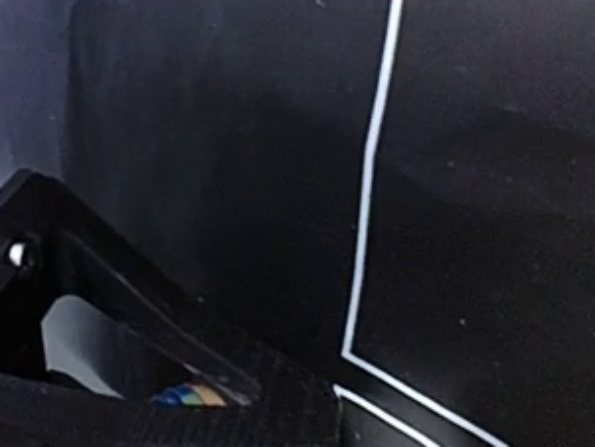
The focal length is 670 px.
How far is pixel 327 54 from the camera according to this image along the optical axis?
10.7 cm

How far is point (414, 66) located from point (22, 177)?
77 mm

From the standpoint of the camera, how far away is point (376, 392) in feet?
0.384

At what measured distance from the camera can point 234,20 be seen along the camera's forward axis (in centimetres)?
11.9

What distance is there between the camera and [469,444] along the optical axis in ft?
0.346

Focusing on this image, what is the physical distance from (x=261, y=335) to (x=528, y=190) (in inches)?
2.57

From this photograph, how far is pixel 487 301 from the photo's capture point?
9.8 centimetres

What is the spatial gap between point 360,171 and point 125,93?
0.217 ft

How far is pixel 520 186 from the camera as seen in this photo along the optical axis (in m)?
0.090

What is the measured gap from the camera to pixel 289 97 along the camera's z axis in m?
0.115

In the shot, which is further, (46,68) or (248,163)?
(46,68)

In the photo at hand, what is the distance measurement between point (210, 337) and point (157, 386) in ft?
0.189

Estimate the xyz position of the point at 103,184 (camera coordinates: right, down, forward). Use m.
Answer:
(-0.048, -0.009, 0.163)

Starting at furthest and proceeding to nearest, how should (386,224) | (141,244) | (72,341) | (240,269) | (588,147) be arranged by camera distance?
(72,341), (141,244), (240,269), (386,224), (588,147)

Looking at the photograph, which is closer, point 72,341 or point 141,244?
point 141,244

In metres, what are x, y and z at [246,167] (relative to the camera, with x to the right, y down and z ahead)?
(-0.010, -0.011, 0.126)

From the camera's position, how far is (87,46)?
154 millimetres

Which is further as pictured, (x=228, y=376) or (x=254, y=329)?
(x=254, y=329)

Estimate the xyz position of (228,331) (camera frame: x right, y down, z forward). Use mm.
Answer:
(-12, 19, 120)

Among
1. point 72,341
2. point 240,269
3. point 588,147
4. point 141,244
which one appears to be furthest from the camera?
point 72,341

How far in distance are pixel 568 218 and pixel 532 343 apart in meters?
0.020

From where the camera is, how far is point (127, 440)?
0.312 feet
